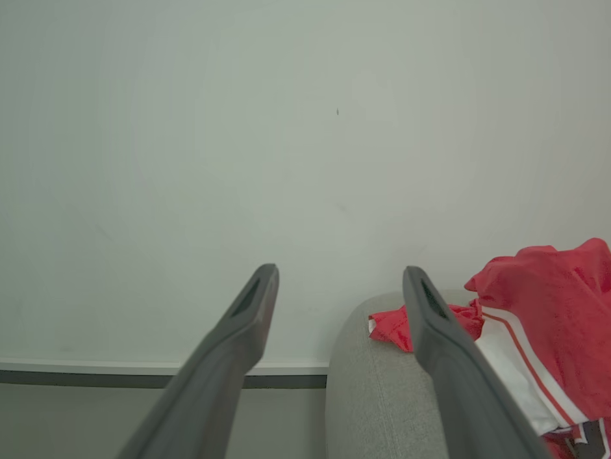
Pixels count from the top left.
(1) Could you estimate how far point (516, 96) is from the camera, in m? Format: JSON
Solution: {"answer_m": 0.504}
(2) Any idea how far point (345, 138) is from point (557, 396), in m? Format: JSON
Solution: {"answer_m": 0.455}
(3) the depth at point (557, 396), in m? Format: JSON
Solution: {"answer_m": 0.183}
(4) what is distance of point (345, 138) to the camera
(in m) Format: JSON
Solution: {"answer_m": 0.539}
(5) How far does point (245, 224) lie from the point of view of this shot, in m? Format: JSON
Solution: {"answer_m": 0.595}
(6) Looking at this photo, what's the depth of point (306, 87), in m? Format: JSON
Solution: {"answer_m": 0.518}
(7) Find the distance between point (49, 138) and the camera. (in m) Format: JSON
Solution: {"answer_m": 0.556}
